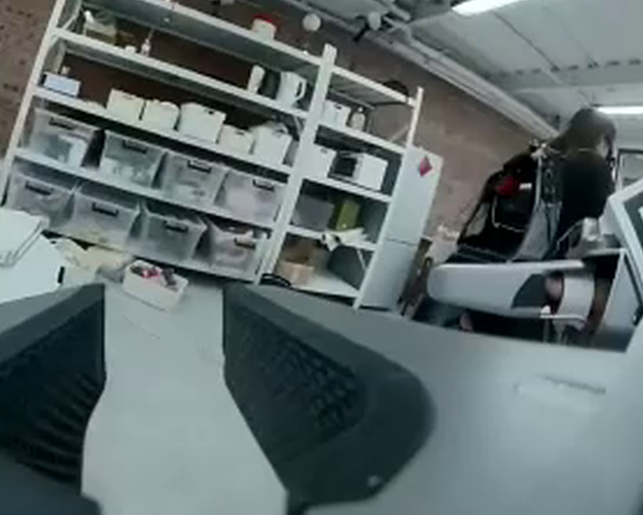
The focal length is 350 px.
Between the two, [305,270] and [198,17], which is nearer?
[198,17]

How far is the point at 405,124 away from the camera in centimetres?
381.9

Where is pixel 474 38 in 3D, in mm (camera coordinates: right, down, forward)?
(1815, -2107, 3451)

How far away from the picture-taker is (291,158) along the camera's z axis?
2.581 metres

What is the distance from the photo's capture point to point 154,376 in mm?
1476

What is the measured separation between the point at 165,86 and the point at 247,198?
1.144 meters

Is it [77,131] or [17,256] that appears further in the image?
[77,131]

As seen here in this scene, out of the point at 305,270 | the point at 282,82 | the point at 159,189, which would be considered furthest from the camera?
the point at 305,270

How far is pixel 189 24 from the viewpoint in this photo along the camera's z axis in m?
1.953

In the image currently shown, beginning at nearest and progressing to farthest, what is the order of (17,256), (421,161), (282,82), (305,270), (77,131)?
(17,256)
(77,131)
(282,82)
(305,270)
(421,161)

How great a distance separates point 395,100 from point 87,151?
2.491 meters

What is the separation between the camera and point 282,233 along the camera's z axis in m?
2.657

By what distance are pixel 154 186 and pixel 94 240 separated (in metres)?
0.537

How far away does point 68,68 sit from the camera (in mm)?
1864

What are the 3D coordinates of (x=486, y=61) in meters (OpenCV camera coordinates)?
(2.139, -2.094, 3.969)

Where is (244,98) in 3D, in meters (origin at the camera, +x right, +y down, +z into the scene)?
(-0.468, -1.058, 2.202)

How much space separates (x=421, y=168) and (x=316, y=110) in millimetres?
1224

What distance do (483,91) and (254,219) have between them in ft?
10.871

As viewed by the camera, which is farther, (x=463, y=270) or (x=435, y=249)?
(x=435, y=249)

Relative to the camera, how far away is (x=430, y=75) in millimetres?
3823

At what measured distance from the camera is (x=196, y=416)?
1401 mm

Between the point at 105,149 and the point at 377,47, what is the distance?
9.519ft

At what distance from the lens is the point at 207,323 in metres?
2.122
